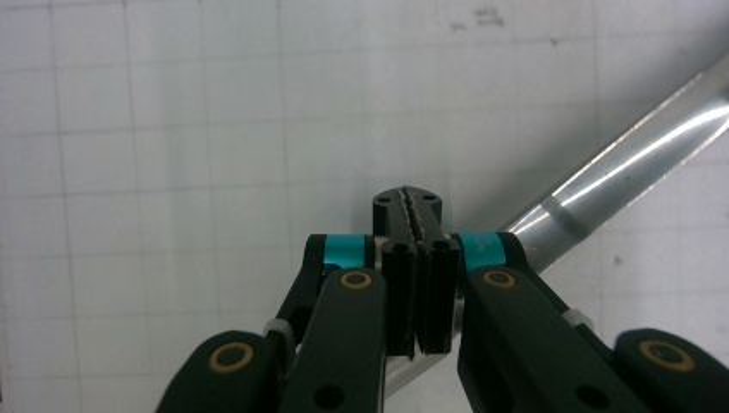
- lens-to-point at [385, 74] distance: 11.4 cm.
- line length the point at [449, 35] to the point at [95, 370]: 15.6 cm.
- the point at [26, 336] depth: 12.2 cm.
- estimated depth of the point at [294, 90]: 11.5 cm.
